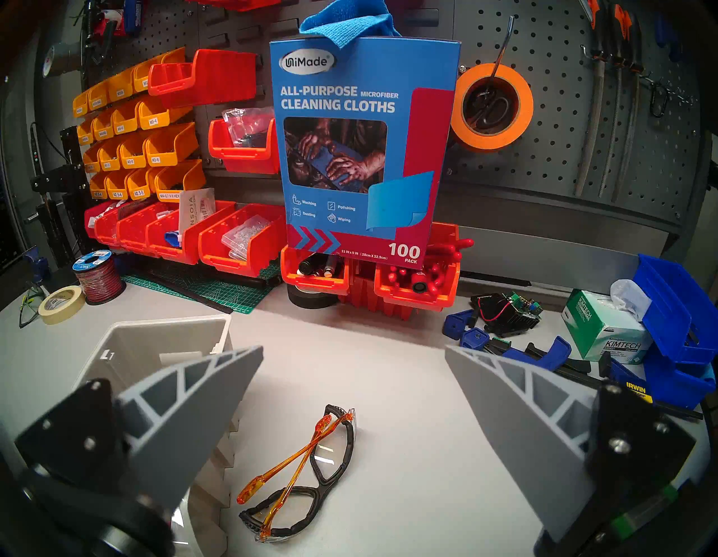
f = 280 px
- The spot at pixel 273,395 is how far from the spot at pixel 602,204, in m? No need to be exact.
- It comes to 0.58 m.
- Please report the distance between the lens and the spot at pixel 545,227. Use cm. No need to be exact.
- About 43 cm.
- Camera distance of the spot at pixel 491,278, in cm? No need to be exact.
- About 58 cm from the camera.
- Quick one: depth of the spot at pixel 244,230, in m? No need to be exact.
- I'd say 0.48 m.
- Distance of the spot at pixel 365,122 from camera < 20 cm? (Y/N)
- N
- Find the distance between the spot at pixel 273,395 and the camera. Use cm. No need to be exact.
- Close to 35 cm.
